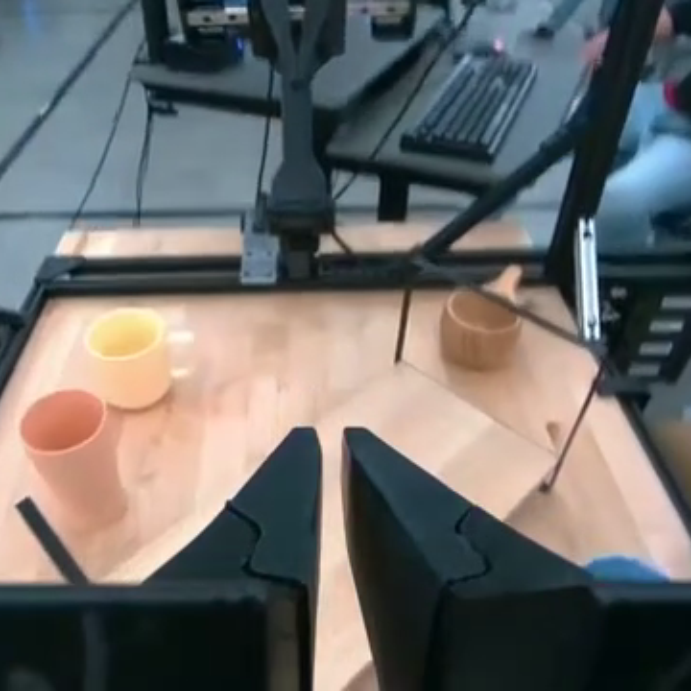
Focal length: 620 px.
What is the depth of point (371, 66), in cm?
116.5
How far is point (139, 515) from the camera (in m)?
0.61
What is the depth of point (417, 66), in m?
1.34
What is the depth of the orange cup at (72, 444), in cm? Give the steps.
True span: about 13.8 cm
Edge pixels: (57, 391), (98, 527)
Span in the image = sqrt((98 - 57)^2 + (527 - 391)^2) = 142 px
Distance = focal length * true span / span in the image = 620 * 13.8 / 142 = 60.3 cm
